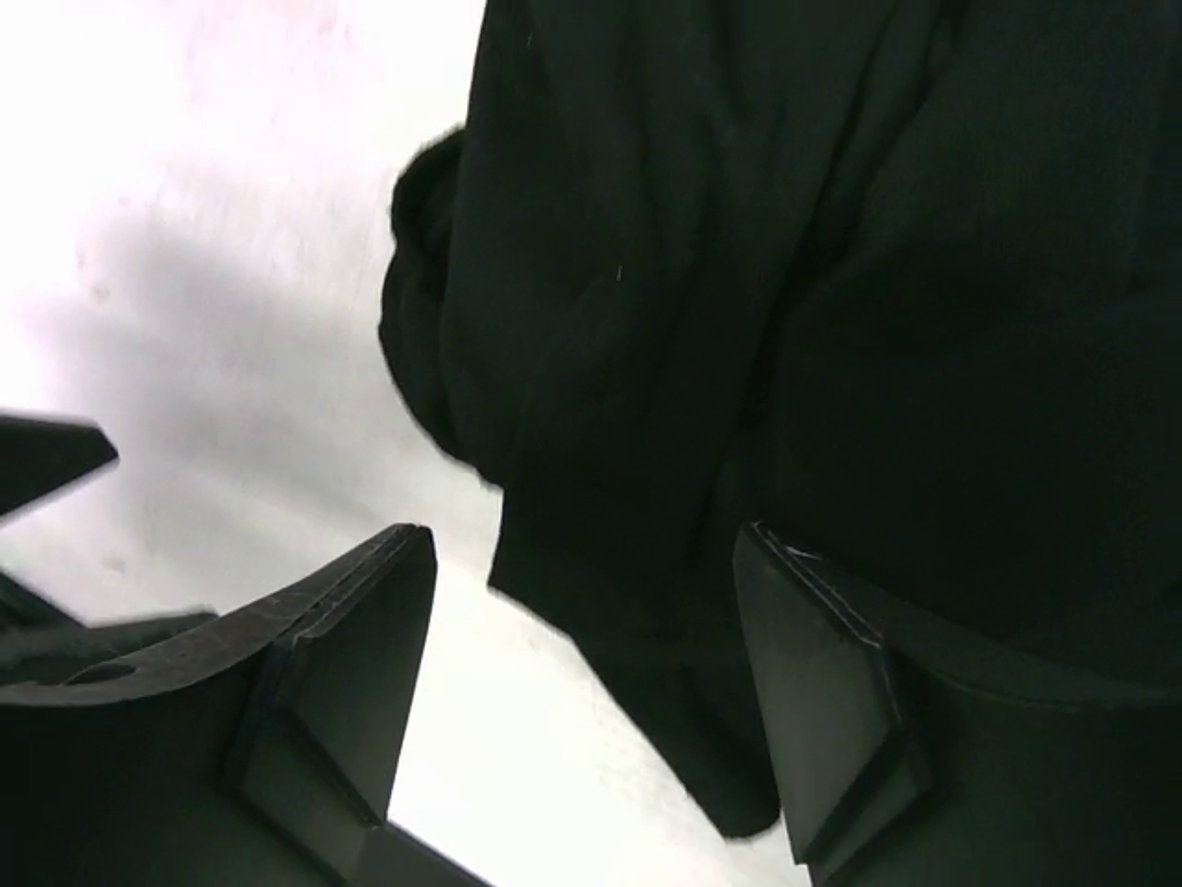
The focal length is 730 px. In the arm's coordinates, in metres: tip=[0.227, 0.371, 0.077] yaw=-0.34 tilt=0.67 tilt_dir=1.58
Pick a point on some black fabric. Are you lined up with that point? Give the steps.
Black fabric: at (815, 267)
Where the gripper would land, going straight down: (605, 490)
Offset right in the image ≈ 0.044 m
Offset up in the image ≈ 0.054 m
Image right, in the arm's axes = (cos(yaw), sin(yaw)) = (cos(-0.34), sin(-0.34)) = (0.943, -0.333)
Image up, in the arm's axes = (-sin(yaw), cos(yaw)) = (0.333, 0.943)
Move = offset right × image right + offset up × image up = 0.044 × (0.943, -0.333) + 0.054 × (0.333, 0.943) = (0.059, 0.036) m
Goal = tip + move = (0.227, 0.371) + (0.059, 0.036) = (0.286, 0.407) m
Length of the move = √(0.059² + 0.036²) = 0.069 m
Lined up (within 0.02 m)? 0.069 ≥ 0.02, so no
